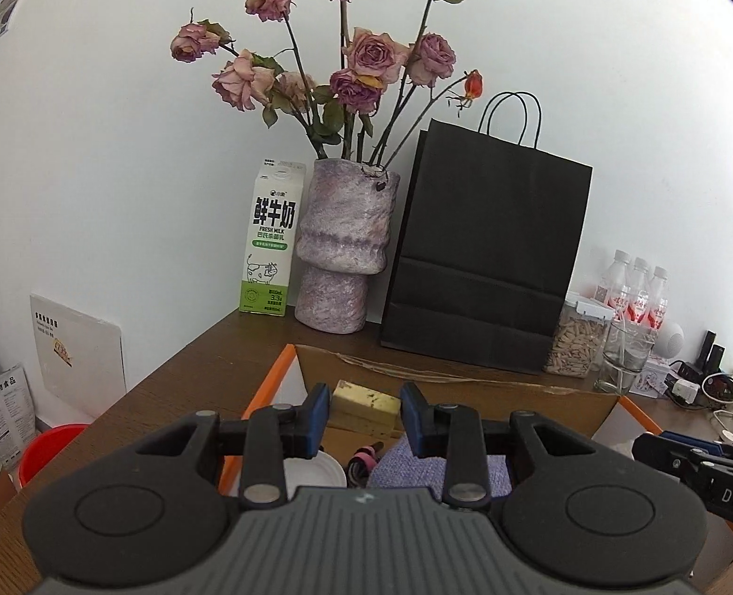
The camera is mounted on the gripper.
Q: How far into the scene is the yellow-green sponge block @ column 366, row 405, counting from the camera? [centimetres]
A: Roughly 14.3 cm.
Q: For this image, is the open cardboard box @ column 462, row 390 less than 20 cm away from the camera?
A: Nope.
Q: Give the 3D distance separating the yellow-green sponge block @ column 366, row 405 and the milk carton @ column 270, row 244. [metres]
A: Somewhere around 0.396 m.
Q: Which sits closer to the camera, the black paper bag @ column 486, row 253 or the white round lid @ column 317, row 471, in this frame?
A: Pretty sure it's the white round lid.
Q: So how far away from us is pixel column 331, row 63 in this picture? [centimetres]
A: Somewhere near 50.3 cm.
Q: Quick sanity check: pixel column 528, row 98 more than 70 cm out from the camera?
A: Nope.
